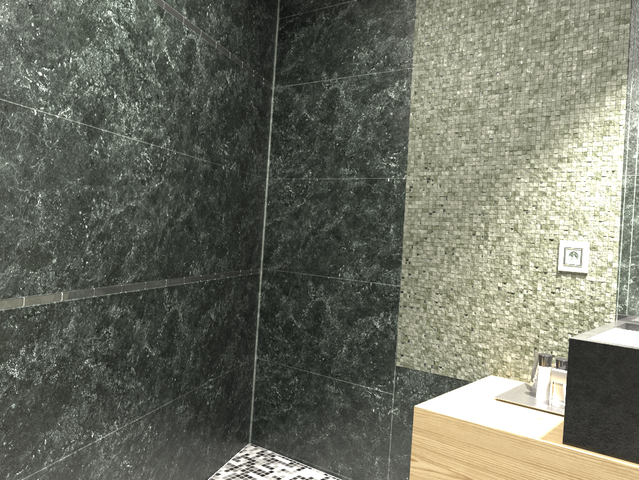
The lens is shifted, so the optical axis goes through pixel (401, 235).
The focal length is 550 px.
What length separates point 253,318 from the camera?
3.28 m

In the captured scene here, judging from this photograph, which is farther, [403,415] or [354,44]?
[354,44]

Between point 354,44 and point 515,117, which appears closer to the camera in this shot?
point 515,117

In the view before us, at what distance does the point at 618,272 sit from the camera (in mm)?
2181

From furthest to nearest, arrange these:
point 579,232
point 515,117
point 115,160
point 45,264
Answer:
1. point 515,117
2. point 579,232
3. point 115,160
4. point 45,264

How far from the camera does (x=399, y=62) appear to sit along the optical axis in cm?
283

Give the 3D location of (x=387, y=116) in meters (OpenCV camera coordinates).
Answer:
(-0.07, -0.63, 2.86)

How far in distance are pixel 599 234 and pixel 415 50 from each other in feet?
4.29

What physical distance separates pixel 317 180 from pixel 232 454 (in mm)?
1636

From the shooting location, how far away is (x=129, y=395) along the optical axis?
6.97 feet

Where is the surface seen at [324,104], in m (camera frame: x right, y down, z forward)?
(-0.44, -0.75, 3.11)

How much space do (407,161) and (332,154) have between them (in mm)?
514

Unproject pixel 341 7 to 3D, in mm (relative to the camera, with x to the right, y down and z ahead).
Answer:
(-334, -1285, 3069)

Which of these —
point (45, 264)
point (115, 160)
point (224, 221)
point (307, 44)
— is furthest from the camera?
point (307, 44)

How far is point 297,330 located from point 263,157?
3.43 feet

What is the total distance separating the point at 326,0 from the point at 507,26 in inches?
46.8

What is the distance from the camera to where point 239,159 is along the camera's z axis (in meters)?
2.96

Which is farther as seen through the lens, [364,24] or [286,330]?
[286,330]

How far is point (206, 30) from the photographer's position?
2529 millimetres

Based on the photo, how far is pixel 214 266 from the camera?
275 cm

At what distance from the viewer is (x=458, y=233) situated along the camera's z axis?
2591 mm

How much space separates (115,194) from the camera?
1964mm

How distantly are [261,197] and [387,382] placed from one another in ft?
4.41
